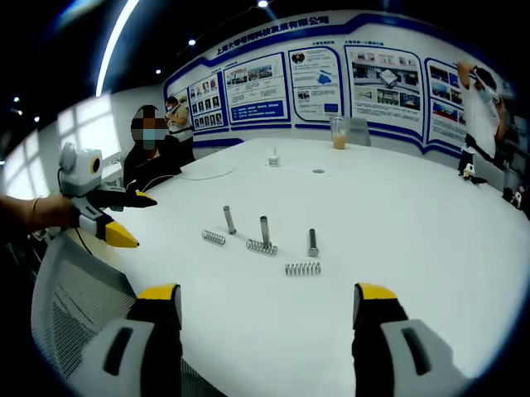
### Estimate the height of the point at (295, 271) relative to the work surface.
0 mm.

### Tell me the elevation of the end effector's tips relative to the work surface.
93 mm.

